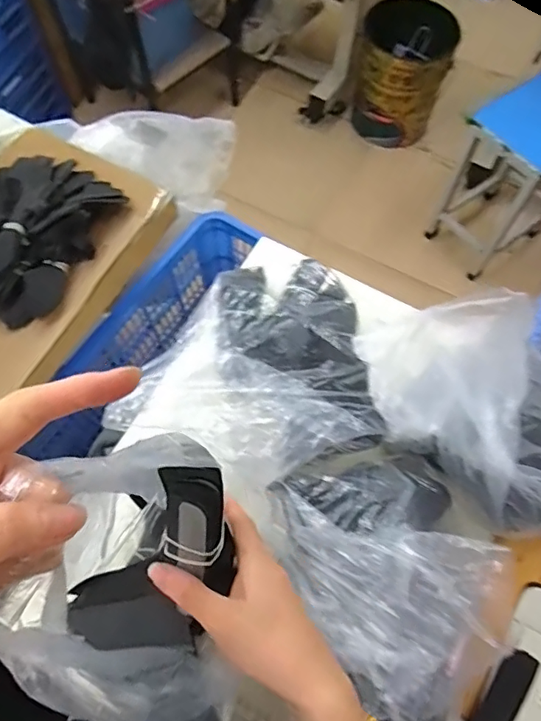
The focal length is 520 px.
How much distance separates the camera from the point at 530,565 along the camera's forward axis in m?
0.510

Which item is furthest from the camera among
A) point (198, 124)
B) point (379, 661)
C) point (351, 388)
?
point (198, 124)

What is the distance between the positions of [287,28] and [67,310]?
1.457 meters

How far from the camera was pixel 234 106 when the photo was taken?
1735 mm

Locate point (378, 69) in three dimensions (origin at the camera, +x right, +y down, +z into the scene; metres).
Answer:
(0.308, -0.829, 1.471)

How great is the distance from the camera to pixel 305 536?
43.0 centimetres

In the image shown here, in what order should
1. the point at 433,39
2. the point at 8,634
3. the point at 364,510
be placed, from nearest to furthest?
the point at 8,634 < the point at 364,510 < the point at 433,39

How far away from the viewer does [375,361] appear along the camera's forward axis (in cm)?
47.3

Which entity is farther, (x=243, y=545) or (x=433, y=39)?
(x=433, y=39)

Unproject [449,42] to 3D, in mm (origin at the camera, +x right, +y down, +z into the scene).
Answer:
(539, -956, 1548)

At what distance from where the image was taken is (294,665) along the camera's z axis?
12.17 inches

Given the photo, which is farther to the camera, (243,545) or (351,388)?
(351,388)

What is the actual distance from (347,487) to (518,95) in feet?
3.933

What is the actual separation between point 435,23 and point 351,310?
1.436m

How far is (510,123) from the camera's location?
4.136ft

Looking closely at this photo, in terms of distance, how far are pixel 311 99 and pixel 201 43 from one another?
14.27 inches

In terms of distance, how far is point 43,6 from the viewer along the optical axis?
140.9 cm

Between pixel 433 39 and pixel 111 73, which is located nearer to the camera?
pixel 111 73

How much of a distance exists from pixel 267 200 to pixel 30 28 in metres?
0.830

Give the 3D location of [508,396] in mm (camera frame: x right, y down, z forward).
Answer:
(216, 32, 472)

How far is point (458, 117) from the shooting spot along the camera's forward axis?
5.644 ft

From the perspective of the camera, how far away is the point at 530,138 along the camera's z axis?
1.254 metres

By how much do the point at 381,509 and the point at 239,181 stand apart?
5.006 ft
